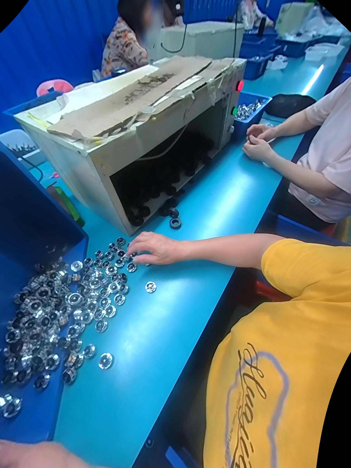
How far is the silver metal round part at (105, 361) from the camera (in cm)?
33.8
